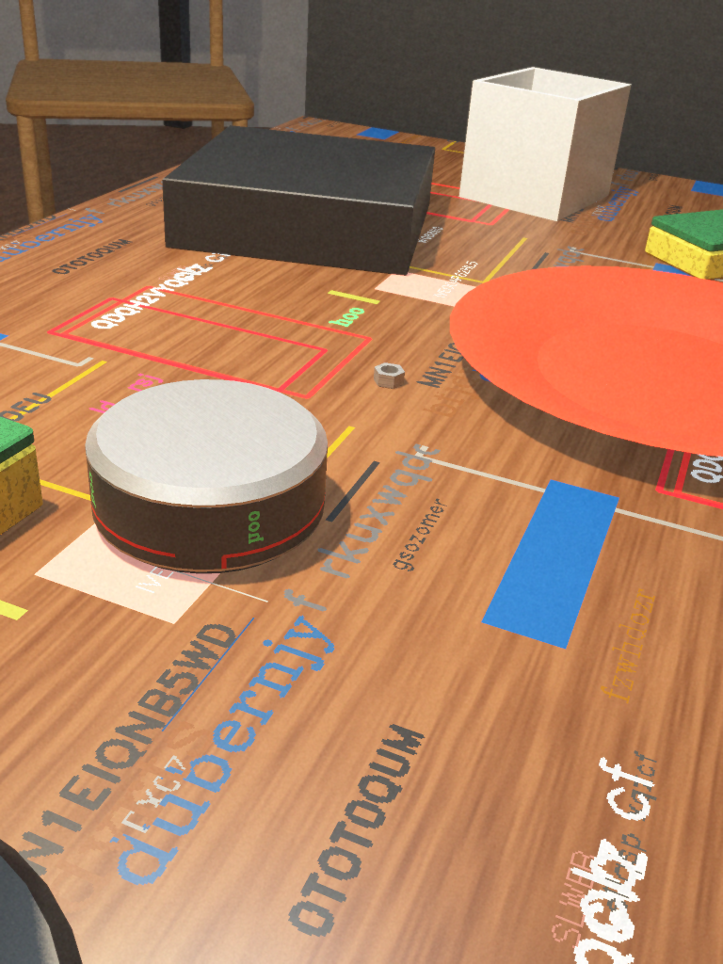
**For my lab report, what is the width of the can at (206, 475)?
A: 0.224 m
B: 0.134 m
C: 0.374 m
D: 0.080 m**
D

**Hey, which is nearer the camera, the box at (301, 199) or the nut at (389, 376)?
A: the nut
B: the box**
A

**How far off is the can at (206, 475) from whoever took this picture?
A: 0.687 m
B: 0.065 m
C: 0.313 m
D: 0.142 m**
C

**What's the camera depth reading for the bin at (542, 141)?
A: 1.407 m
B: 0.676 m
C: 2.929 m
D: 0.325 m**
B

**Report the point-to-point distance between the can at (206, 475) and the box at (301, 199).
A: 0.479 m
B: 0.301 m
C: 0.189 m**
B

